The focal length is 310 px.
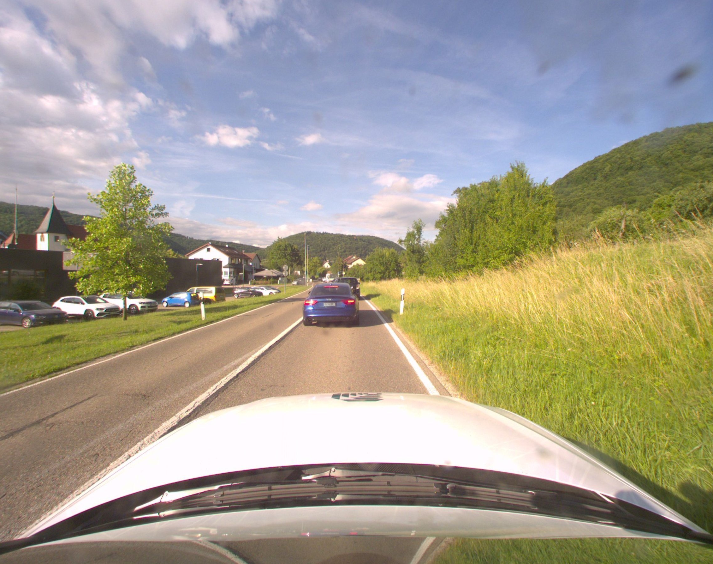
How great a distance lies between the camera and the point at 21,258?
2659cm

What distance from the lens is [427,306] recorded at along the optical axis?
40.3ft

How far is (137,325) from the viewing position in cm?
1215

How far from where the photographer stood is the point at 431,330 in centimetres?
767

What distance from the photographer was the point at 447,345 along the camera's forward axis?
6.10m

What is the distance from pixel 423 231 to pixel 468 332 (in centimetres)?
2544

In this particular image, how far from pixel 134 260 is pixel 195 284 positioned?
3601cm

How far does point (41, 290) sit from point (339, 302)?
32.5 m

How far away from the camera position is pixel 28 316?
57.0 feet

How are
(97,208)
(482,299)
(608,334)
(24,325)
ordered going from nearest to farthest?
(608,334) < (482,299) < (97,208) < (24,325)

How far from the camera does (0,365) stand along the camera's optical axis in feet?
21.9

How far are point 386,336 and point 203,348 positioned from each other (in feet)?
14.1

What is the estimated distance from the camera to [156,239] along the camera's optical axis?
1534 cm

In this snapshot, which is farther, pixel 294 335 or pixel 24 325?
pixel 24 325

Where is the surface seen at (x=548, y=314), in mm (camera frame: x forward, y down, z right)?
(6433, 657, 4004)

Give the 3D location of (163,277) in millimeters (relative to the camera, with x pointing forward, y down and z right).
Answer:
(16314, -242, -10357)

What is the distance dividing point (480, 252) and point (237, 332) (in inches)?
522

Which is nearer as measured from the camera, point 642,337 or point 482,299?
point 642,337

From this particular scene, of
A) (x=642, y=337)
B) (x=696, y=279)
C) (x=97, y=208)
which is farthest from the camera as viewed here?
(x=97, y=208)

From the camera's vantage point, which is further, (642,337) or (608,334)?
(608,334)

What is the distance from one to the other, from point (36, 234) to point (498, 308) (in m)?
103

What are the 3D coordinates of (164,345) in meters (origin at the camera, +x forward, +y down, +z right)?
(7.15, 1.46, -4.49)

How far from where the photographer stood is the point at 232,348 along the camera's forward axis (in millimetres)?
6706
